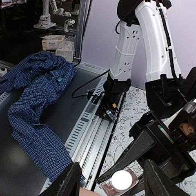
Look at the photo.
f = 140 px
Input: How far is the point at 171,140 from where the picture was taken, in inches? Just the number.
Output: 5.6
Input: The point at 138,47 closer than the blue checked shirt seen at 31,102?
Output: No.
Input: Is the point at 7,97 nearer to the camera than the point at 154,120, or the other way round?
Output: point at 154,120
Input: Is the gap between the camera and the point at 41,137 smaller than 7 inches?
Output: No.
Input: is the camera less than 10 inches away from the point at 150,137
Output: Yes.
